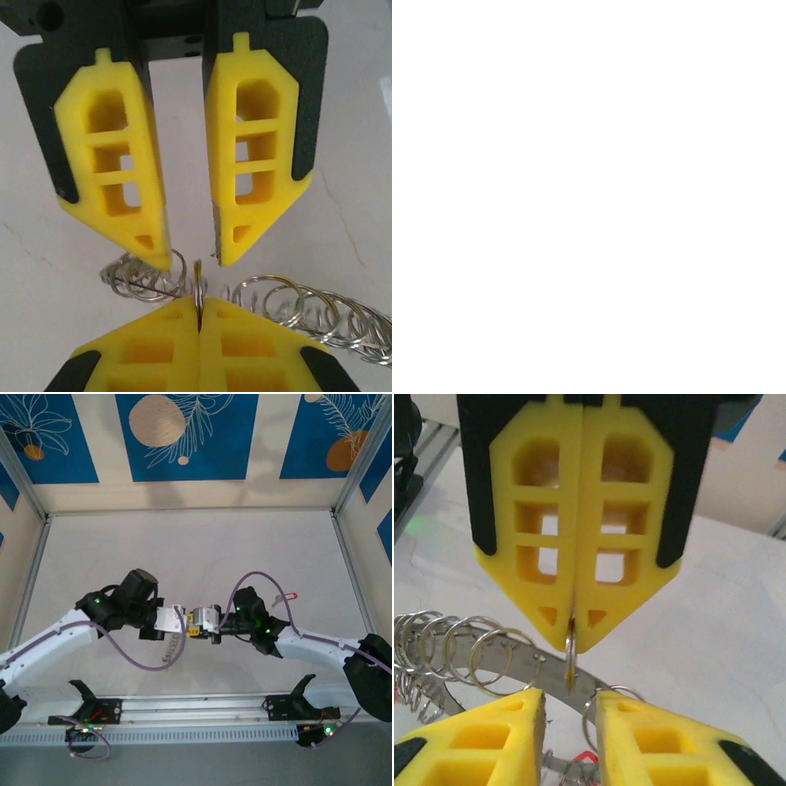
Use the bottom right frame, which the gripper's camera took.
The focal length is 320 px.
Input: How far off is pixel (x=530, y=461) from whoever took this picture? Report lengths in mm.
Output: 73 mm
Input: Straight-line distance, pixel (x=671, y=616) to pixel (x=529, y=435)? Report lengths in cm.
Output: 35.9 cm
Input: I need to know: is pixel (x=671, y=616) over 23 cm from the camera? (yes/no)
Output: yes
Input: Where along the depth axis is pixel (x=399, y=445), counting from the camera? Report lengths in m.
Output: 0.278 m
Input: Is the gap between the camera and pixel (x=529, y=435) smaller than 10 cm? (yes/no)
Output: yes
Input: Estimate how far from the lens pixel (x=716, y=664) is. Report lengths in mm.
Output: 369 mm
